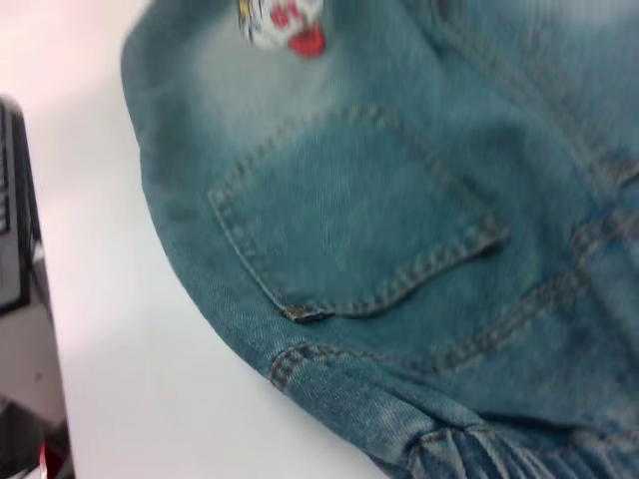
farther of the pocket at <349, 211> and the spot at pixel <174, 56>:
The spot at pixel <174, 56>.
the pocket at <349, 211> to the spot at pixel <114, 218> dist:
6 in.
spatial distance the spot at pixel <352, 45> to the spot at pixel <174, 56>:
5 in.
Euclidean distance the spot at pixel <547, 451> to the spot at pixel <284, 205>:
7 in.
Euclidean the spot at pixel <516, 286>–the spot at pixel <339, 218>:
4 in.
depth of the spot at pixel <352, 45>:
15 in.
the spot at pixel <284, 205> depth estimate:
13 in.
